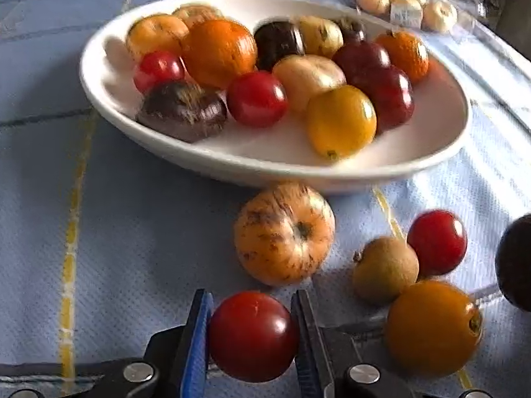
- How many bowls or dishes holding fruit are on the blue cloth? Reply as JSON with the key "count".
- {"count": 1}
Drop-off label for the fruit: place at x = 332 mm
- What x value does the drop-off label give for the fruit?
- The label gives an x value of 332 mm.
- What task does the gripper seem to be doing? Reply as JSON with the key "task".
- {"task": "picking up or placing a small round fruit"}
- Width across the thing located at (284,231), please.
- about 0.040 m
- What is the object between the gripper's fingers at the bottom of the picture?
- It is a small, round, shiny red fruit that looks like a tomato.
